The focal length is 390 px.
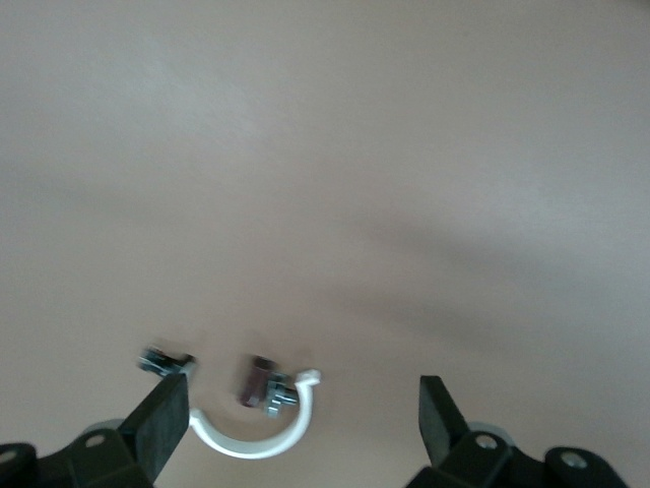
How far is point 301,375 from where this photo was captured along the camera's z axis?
530 mm

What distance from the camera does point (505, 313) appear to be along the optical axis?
527 mm

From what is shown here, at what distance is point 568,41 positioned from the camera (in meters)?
0.459

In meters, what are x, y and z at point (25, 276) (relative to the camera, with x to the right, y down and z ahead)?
(-0.390, 0.036, 0.503)

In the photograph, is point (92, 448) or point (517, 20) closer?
point (92, 448)

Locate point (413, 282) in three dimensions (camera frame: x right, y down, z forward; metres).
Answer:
(0.112, 0.044, 0.515)

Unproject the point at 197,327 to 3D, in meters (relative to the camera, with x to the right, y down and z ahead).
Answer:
(-0.174, 0.106, 0.523)

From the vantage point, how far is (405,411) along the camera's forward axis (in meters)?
0.554

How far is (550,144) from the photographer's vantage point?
19.02 inches

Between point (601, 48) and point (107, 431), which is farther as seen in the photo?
point (601, 48)

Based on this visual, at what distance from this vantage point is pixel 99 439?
0.341 feet

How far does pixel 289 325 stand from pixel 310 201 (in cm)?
16.7

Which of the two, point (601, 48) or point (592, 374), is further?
point (592, 374)

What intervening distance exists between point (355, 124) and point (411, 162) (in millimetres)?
82

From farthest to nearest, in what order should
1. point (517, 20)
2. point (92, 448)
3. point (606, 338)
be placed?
point (606, 338), point (517, 20), point (92, 448)

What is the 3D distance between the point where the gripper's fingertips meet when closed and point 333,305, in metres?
0.356

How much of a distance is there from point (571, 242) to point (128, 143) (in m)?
0.571

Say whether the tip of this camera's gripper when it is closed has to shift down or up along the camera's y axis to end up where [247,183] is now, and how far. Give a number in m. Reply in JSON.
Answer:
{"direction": "up", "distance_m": 0.142}

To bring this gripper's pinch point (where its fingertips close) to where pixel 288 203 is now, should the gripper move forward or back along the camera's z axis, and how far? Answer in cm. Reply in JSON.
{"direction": "forward", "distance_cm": 32.7}

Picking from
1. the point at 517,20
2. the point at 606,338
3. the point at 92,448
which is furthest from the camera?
the point at 606,338

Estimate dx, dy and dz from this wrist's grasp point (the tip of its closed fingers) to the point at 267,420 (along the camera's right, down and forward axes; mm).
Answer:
(-75, 180, 389)

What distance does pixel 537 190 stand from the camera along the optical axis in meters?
0.494

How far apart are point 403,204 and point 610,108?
0.276 m

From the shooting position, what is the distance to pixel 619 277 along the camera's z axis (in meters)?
0.520

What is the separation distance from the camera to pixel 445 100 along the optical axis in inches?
18.49

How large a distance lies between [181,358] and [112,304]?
115 millimetres

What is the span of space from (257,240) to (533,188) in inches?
13.98
